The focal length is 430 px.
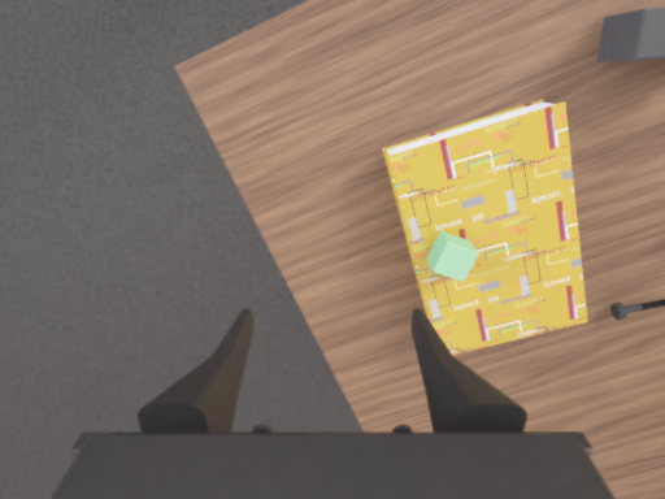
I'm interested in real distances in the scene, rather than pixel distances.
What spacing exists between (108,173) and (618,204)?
4.276ft

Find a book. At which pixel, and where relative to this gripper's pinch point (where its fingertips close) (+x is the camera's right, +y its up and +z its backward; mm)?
[501, 217], offset (121, 51, -132)

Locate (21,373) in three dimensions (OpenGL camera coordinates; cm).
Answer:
(-112.9, -45.0, -155.3)

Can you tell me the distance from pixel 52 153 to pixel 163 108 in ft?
1.198

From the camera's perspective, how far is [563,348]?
1.264 ft

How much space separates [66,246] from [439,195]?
1.403 m

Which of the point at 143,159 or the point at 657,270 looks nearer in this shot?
the point at 657,270

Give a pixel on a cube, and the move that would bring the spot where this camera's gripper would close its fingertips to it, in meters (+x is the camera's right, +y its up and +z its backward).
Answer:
(452, 256), offset (0.082, 0.023, -0.118)

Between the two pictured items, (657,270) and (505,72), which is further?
(657,270)

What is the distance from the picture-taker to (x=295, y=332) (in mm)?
1474

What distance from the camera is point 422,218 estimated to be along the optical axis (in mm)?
306

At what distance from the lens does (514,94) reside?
0.303 m

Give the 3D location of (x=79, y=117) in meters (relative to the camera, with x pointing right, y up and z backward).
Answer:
(-0.714, 0.372, -1.208)

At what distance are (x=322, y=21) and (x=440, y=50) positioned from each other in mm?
83

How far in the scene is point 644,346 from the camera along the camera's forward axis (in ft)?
1.257

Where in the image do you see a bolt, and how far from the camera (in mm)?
[622,311], 355 mm

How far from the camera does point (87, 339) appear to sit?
1.494 metres

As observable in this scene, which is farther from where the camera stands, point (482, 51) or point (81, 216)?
point (81, 216)

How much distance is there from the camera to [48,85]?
1.176 meters

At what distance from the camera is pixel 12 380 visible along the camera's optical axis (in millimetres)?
1564
